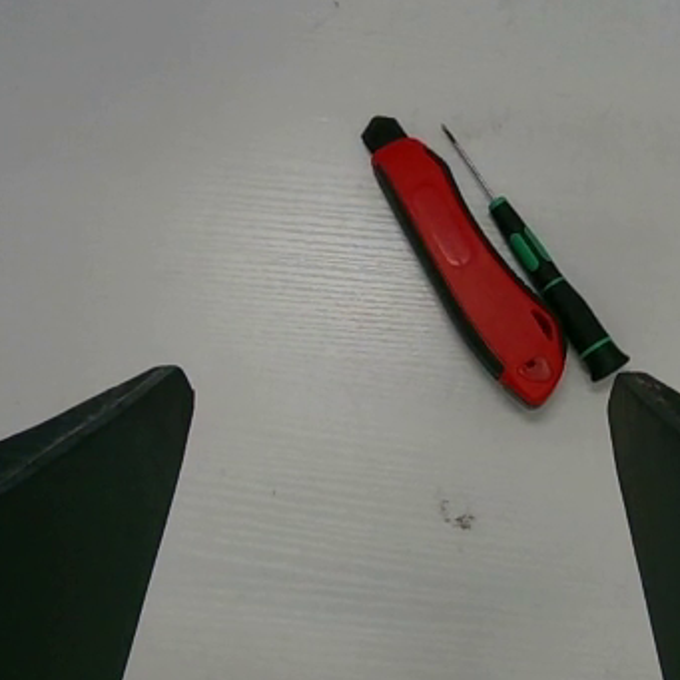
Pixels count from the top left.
Input: Test item: indicate whether the black-green screwdriver at (545,276) is located left or right of the gripper.
[A] left
[B] right
Output: [B] right
Input: How much lateral travel brings the tool tip in line with the red-handled cutter at (465,262)?
[A] left: 2.2 cm
[B] right: 2.2 cm
Output: [B] right: 2.2 cm
